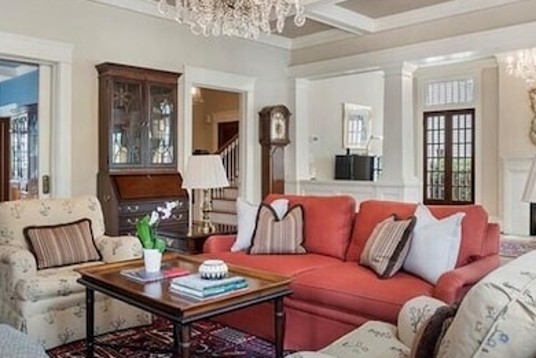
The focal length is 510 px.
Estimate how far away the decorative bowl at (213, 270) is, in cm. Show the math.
Opposite edges: (198, 269), (228, 269)
Real size ≈ 16.0 cm
Apparent size = 228 - 198 = 30 px
Depth = focal length · real size / apparent size = 510 · 16.0 / 30 = 272.0 cm
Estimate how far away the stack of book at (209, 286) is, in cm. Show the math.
Opposite edges: (169, 284), (248, 286)
Real size ≈ 39.0 cm
Apparent size = √((248 - 169)² + (286 - 284)²) = 79 px
Depth = focal length · real size / apparent size = 510 · 39.0 / 79 = 251.8 cm
